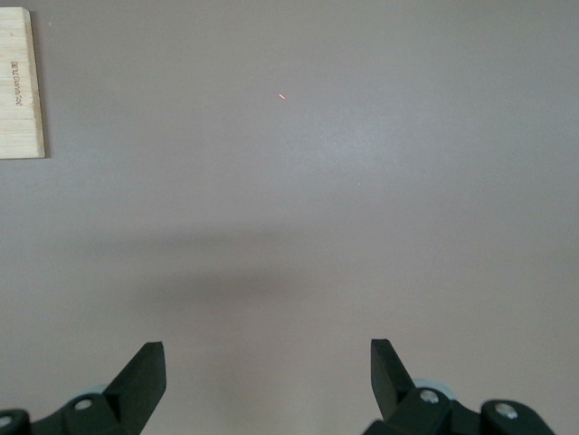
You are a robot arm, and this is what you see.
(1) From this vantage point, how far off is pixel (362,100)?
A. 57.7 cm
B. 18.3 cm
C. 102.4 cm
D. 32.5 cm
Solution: A
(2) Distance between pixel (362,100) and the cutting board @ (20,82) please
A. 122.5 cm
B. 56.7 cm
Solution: B
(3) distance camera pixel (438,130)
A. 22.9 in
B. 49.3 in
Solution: A
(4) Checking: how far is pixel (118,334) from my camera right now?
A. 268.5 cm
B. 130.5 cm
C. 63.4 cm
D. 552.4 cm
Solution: C
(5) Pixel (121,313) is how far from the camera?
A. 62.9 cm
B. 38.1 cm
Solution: A
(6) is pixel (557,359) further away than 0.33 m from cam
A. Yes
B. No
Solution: A
